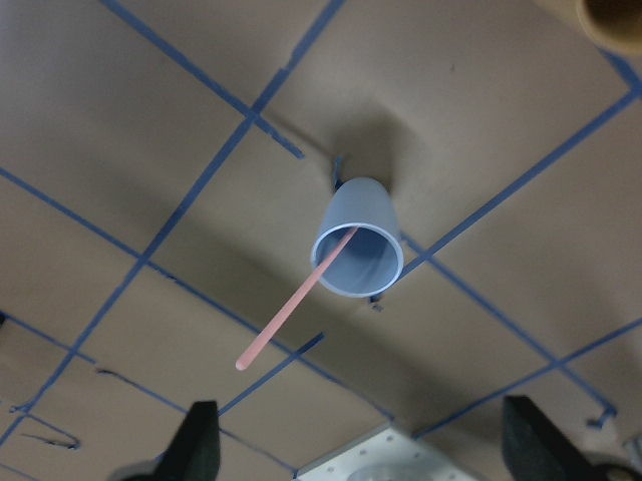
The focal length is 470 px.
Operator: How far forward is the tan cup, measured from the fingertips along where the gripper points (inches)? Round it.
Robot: 6
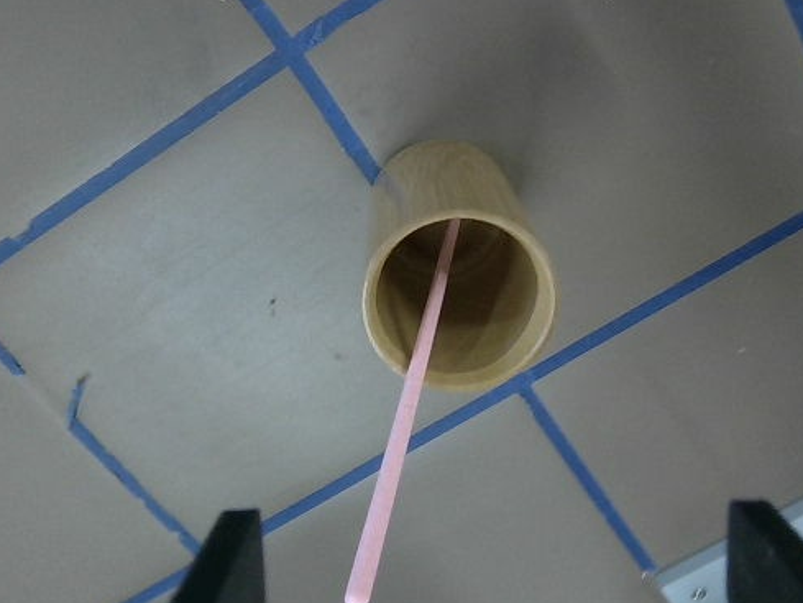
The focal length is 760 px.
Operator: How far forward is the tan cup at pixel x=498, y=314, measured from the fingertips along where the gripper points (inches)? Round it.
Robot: 8
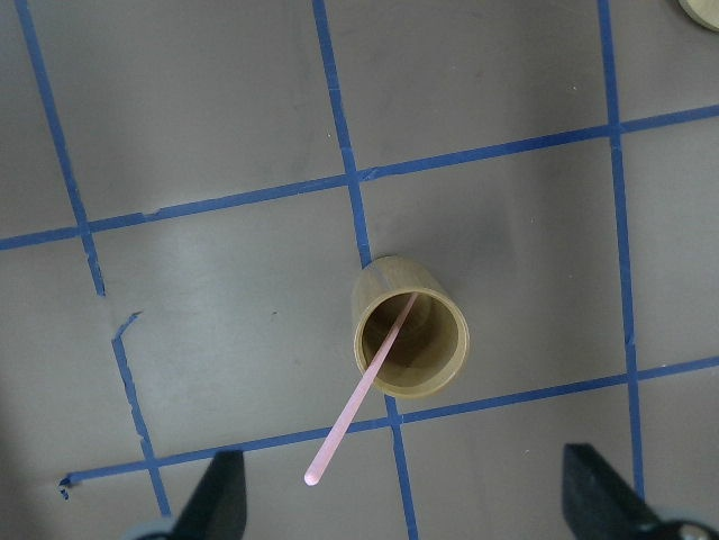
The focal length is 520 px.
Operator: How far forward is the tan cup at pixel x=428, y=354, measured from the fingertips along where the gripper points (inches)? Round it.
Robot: 10
